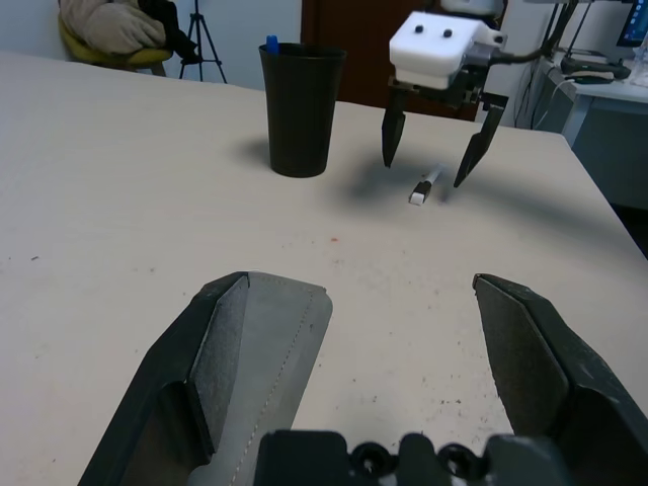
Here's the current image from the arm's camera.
Q: Could you work out the distance between the spot at pixel (210, 258) and the spot at pixel (156, 29) (centimeters)?
A: Roughly 143.5 cm in a straight line.
Q: I need to know: is the spot at pixel (405, 423) nearer the camera than the spot at pixel (110, 183) is? Answer yes or no.
A: Yes.
Q: Please report the distance between the lens and the spot at pixel (504, 338). I need it in centimeters.
A: Roughly 9.8 cm from the viewpoint.
Q: I need the actual distance from the spot at pixel (189, 166) to the spot at pixel (110, 183), not the on-screen one. I need it in centimeters.
A: 7.7 cm
Q: From where the camera stands, is the spot at pixel (156, 29) or the spot at pixel (210, 258) closer?
A: The spot at pixel (210, 258) is nearer.
Q: The spot at pixel (408, 275) and the spot at pixel (189, 166): which one is nearer to the camera?
A: That would be the spot at pixel (408, 275).
Q: Estimate how far the spot at pixel (408, 275) lies from the spot at pixel (405, 423) in the physical scene. I need it in centimeters.
A: Around 11.5 cm.
